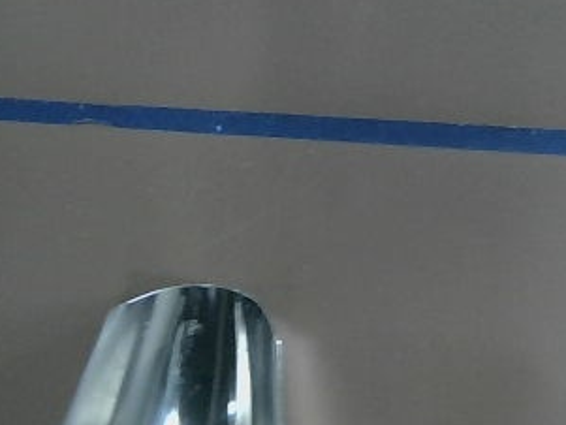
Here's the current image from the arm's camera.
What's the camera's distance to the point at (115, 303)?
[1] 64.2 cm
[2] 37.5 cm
2
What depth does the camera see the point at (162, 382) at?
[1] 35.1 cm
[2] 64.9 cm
1
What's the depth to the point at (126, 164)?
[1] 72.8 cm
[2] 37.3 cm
2
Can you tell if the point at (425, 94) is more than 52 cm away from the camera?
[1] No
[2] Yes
1
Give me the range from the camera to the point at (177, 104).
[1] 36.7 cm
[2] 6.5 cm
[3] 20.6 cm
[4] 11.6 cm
1
